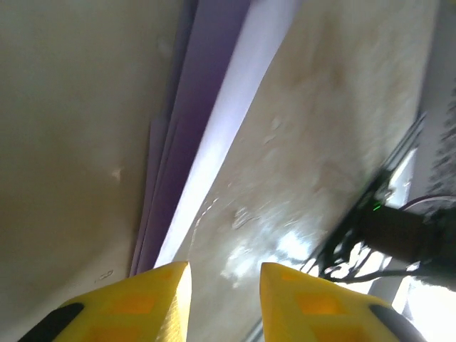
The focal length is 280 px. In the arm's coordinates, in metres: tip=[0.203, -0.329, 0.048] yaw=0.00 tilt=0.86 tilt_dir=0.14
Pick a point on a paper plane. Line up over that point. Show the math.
Paper plane: at (214, 128)
Where the gripper would land: (158, 235)
Error right in the picture: about 0.031 m
Error up in the picture: about 0.041 m
Picture right, in the arm's axes = (cos(yaw), sin(yaw)) = (cos(0.00), sin(0.00)) = (1.000, 0.000)
Picture up, in the arm's axes = (-sin(yaw), cos(yaw)) = (0.000, 1.000)
Move = error right * picture right + error up * picture up = 0.031 * (1.000, 0.000) + 0.041 * (0.000, 1.000) = (0.031, 0.041) m
Goal = tip + move = (0.203, -0.329) + (0.031, 0.041) = (0.234, -0.288) m
Length of the move = sqrt(0.031^2 + 0.041^2) = 0.051 m
Lined up to begin with (within 0.02 m)? 0.051 >= 0.02, so no
